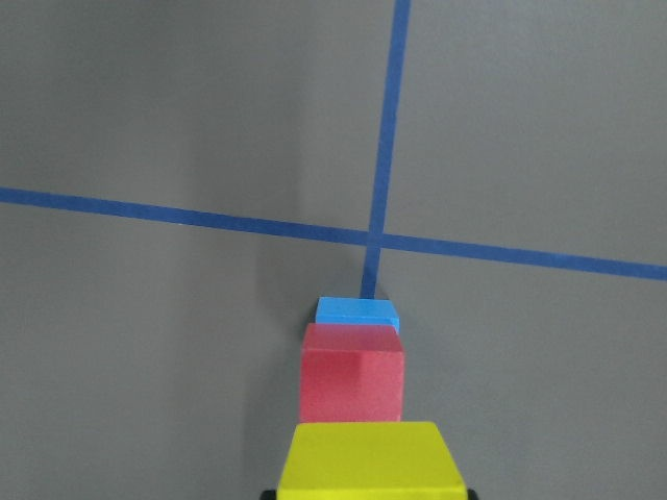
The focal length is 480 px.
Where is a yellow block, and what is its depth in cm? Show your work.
Location: (371, 456)
Edges: (287, 460), (453, 460)
Size in pixels = 453 - 287 = 166 px
Physical size ≈ 5.3 cm
Depth = focal length * physical size / size in pixels = 480 * 5.3 / 166 = 15.3 cm
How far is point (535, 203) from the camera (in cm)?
32.6
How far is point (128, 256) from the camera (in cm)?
33.2
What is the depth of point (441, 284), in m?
0.333
